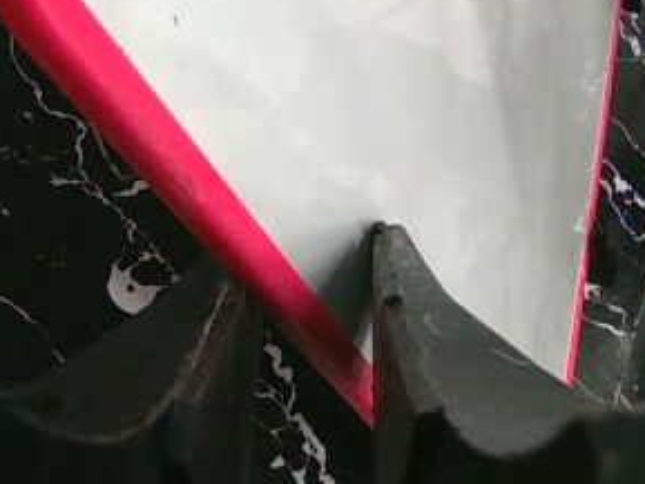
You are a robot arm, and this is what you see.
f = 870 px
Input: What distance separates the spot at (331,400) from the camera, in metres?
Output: 0.288 meters
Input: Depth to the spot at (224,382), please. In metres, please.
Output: 0.095 meters
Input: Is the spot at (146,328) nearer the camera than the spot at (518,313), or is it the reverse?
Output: the spot at (146,328)
